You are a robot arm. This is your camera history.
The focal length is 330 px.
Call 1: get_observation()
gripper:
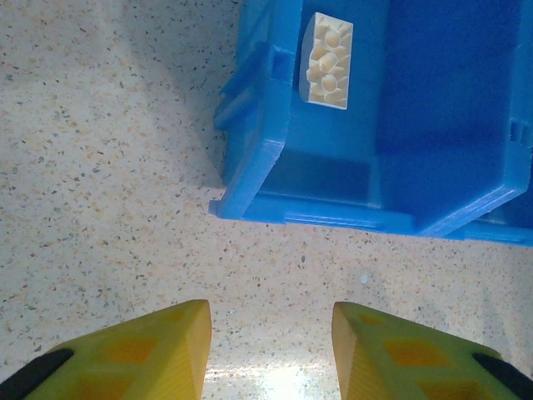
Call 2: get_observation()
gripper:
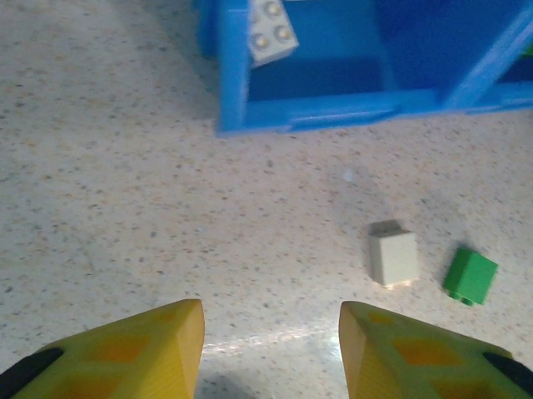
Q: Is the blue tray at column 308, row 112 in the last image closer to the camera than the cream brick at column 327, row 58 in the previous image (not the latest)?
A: yes
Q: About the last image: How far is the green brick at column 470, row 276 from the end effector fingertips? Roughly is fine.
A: 245 millimetres
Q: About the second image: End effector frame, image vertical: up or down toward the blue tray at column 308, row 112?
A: up
